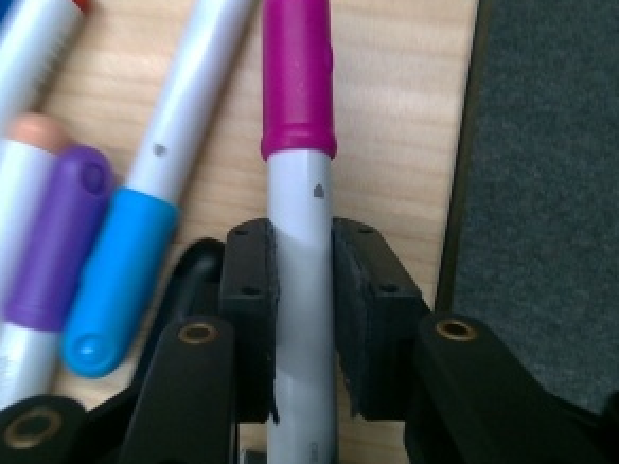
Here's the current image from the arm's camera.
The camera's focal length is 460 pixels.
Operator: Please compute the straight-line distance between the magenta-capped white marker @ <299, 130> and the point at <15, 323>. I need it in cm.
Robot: Roughly 8.3 cm in a straight line.
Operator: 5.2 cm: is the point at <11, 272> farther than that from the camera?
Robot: yes
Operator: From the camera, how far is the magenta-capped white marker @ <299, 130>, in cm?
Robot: Estimated at 9.0 cm.
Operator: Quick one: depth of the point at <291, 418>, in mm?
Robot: It's 88 mm away.
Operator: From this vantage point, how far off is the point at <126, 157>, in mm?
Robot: Roughly 128 mm.
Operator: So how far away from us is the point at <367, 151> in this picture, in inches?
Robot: The camera is 5.2 in from the point at <367, 151>.
